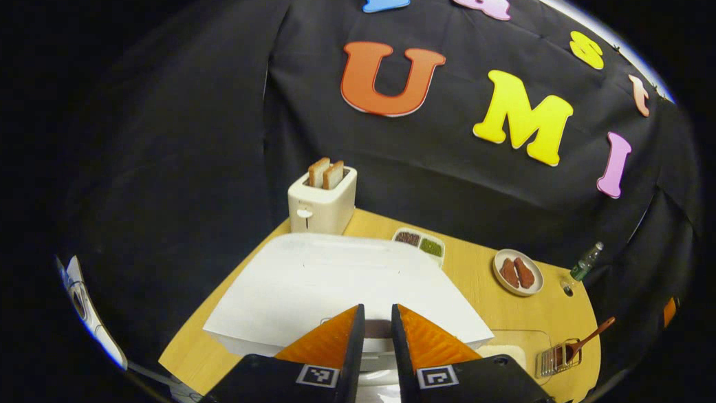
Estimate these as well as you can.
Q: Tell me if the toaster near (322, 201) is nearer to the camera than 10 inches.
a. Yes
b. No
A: b
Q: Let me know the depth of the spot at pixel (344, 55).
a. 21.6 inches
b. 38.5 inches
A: a
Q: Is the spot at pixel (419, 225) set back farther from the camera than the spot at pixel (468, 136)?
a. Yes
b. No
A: a
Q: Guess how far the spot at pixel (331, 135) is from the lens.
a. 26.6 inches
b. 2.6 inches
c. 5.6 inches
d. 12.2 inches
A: a
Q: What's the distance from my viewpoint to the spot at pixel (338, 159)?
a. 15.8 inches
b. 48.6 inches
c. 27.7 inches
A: c
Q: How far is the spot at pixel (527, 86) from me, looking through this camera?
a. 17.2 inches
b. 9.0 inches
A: a
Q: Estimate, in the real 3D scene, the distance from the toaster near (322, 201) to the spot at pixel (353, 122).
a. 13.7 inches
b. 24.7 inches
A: a
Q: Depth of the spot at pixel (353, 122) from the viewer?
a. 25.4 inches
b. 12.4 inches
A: a
